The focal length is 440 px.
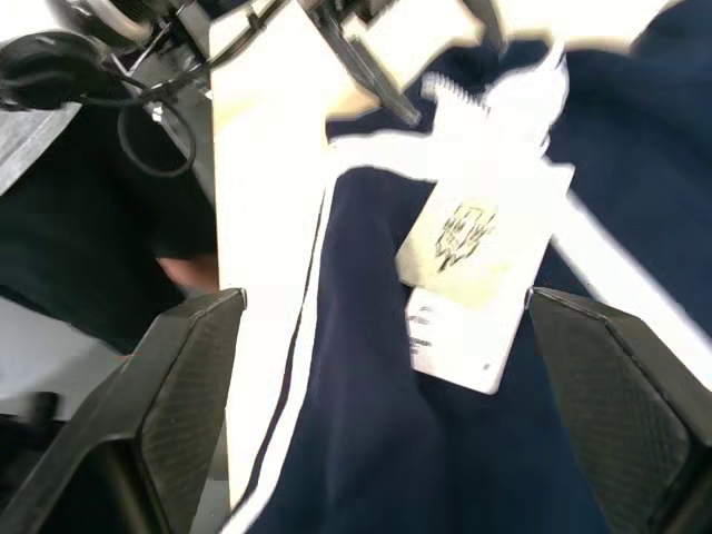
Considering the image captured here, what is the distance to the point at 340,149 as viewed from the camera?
0.28 meters

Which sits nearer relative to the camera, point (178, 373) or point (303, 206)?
point (178, 373)

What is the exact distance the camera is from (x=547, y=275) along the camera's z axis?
0.624 ft

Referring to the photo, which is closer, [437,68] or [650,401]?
[650,401]

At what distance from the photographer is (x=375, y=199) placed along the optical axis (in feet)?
0.78

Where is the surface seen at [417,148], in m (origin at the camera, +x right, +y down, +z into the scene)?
(0.040, -0.070, 0.258)

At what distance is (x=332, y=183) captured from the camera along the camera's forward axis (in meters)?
0.26

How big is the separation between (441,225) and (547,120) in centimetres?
8.7

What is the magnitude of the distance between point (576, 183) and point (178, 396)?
0.684 ft

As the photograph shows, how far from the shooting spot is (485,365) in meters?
0.18

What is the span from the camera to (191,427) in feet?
0.23

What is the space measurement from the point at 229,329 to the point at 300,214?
21.6 cm

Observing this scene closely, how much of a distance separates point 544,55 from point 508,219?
12.7 cm

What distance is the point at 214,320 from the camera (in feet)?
0.27

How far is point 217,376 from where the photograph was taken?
0.274ft

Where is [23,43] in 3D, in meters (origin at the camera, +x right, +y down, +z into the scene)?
(-0.186, -0.127, 0.247)

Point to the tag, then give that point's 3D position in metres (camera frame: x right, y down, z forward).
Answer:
[467, 239], at (0.056, -0.013, 0.210)

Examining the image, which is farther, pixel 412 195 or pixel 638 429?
pixel 412 195
